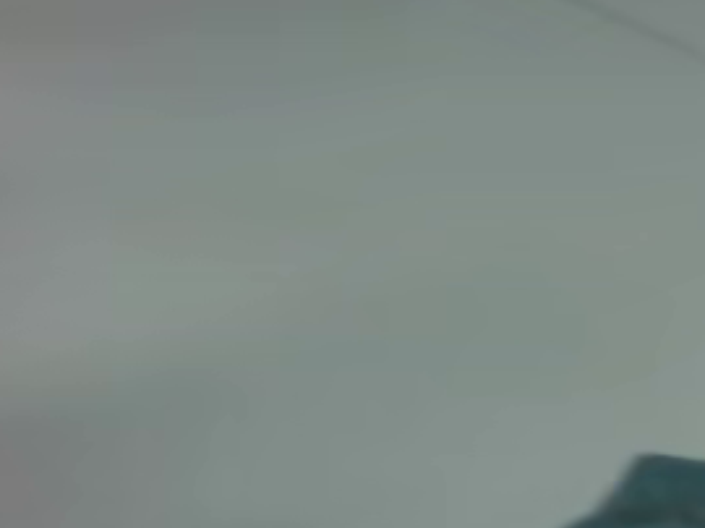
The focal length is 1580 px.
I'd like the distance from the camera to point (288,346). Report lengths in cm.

I'd estimate 42.3 centimetres.

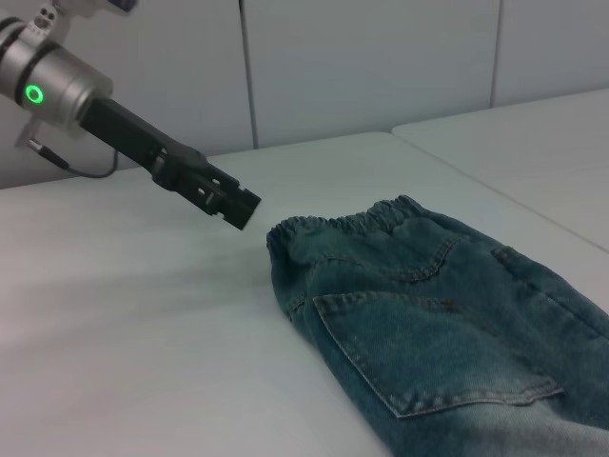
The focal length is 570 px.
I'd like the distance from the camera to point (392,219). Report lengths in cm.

I'd estimate 51.6 centimetres.

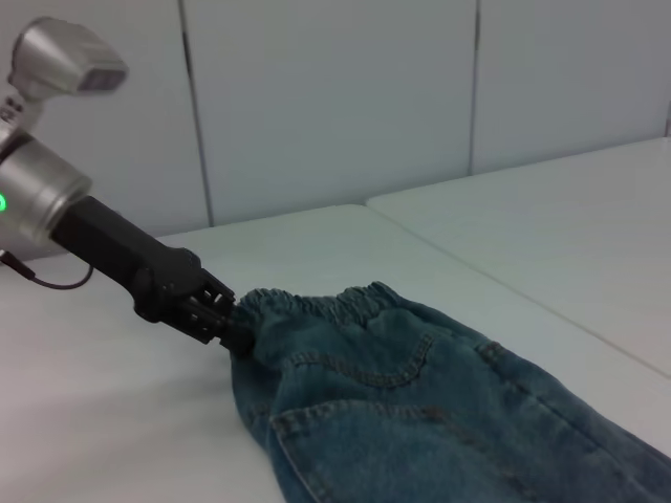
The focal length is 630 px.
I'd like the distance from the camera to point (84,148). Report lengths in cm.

I'd estimate 70.8 centimetres.

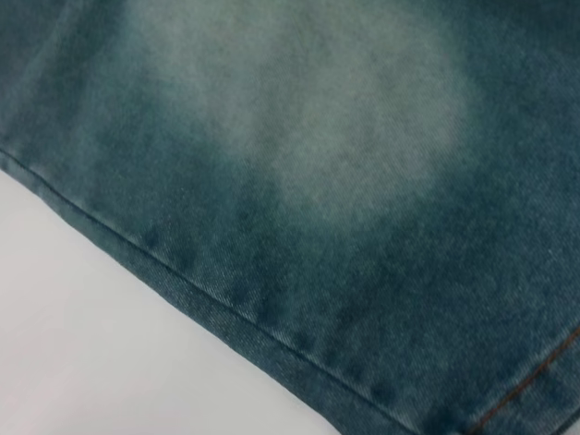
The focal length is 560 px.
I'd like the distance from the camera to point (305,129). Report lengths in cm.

I'd estimate 23.8 centimetres.

